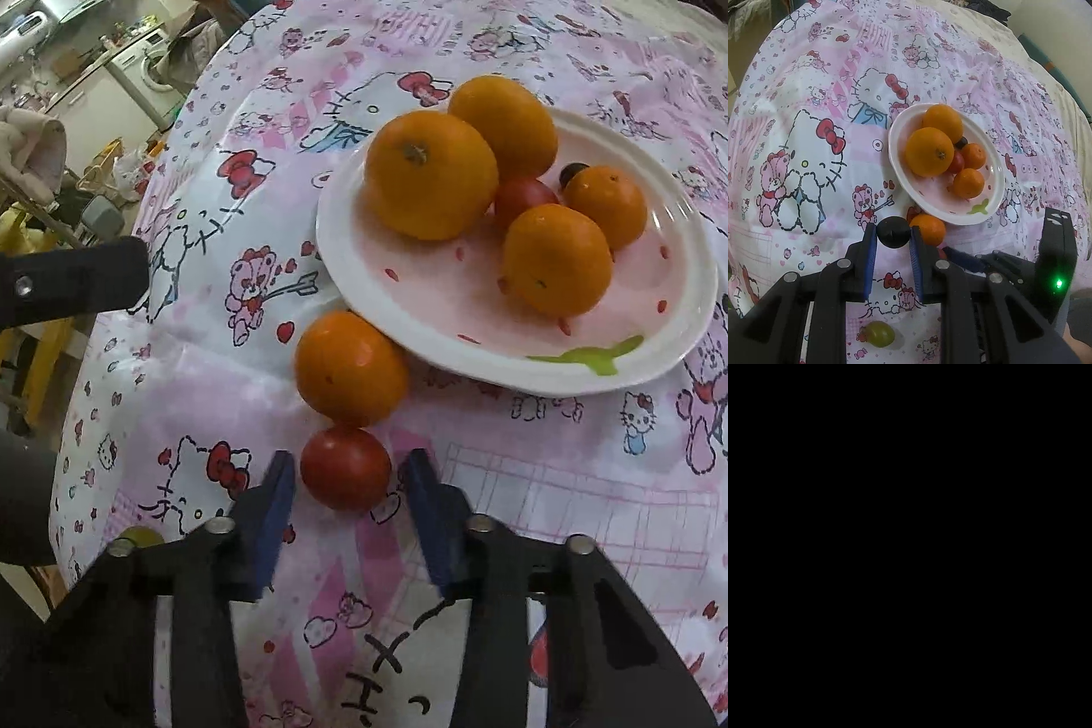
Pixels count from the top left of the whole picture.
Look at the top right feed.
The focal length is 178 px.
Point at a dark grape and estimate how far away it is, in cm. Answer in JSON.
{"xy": [893, 233], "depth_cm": 10.9}
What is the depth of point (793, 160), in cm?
16.7
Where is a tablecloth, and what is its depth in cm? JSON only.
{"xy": [804, 87], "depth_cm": 19.3}
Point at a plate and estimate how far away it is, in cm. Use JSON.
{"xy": [949, 214], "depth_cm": 20.9}
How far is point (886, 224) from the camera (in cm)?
11.5
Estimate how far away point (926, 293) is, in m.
0.059
